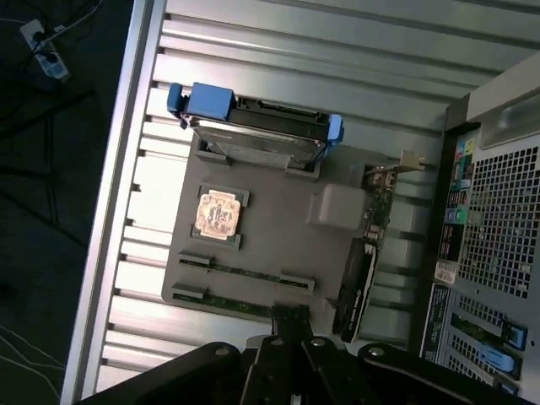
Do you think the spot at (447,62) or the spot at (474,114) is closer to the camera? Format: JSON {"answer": "spot at (474,114)"}
